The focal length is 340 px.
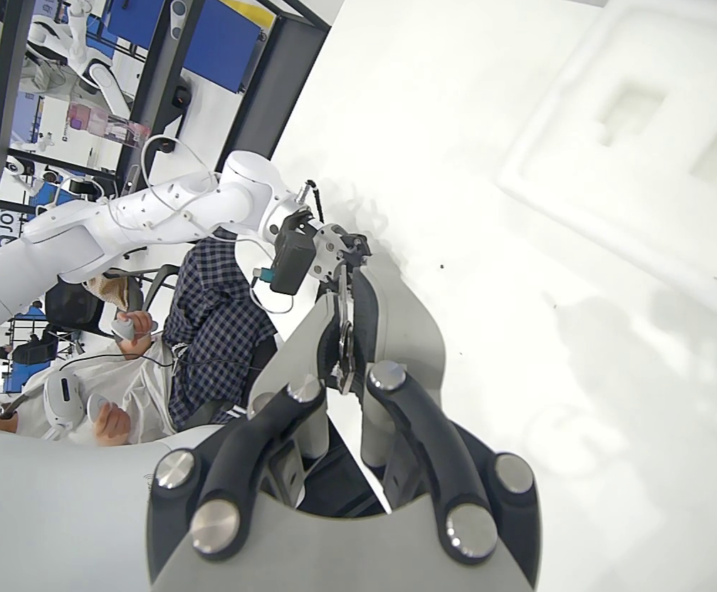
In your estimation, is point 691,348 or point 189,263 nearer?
point 691,348

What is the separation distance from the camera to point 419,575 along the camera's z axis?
5.2 centimetres

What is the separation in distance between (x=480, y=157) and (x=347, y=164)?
0.232 metres

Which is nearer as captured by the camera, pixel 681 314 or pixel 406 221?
pixel 681 314

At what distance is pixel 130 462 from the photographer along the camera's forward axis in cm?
42.4

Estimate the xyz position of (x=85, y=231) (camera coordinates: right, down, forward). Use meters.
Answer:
(-0.409, -0.095, 0.489)

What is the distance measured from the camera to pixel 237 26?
5.959 feet

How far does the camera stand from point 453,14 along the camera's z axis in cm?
43.9

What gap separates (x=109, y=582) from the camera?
34.2 cm

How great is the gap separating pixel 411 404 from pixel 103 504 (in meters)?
0.474

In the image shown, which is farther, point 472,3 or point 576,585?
point 472,3

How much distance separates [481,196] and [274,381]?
1.225 ft

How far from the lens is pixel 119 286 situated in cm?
184.7

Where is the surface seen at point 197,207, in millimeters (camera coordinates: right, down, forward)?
(-222, -120, 459)

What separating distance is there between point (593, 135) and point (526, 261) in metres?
0.130

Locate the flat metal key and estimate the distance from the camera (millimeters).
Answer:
(342,351), 115 millimeters

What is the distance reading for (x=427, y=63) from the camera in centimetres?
46.2

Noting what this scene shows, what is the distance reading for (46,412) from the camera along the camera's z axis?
0.754 metres
